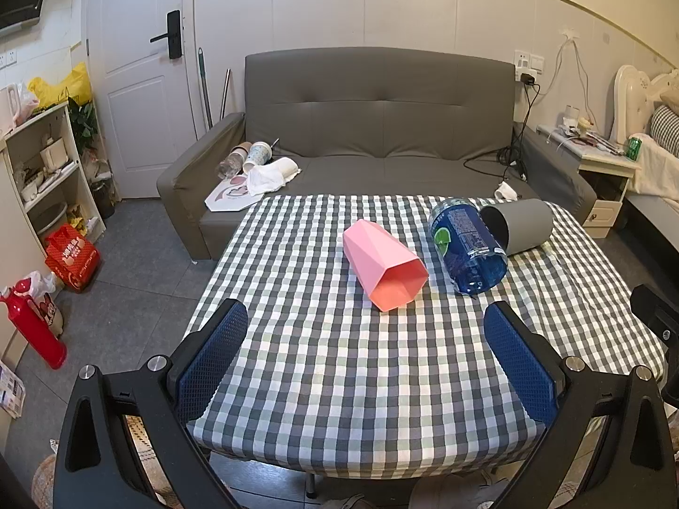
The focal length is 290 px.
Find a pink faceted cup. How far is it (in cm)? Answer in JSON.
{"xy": [383, 270], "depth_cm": 26.1}
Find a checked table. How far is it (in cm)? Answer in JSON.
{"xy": [366, 368], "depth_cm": 23.5}
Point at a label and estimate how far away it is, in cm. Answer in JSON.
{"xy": [467, 249], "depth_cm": 28.2}
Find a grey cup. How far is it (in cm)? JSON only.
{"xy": [519, 225], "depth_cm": 32.7}
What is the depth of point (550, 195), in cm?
87.7
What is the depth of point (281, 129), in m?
1.12
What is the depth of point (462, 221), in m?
0.32
